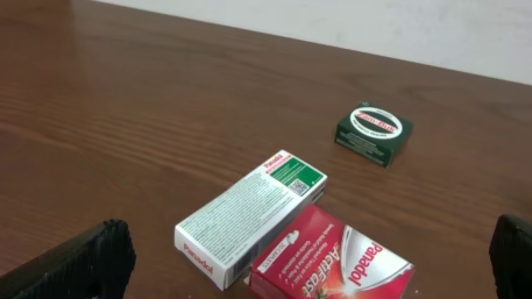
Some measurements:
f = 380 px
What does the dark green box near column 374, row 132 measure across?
About 6.5 centimetres.

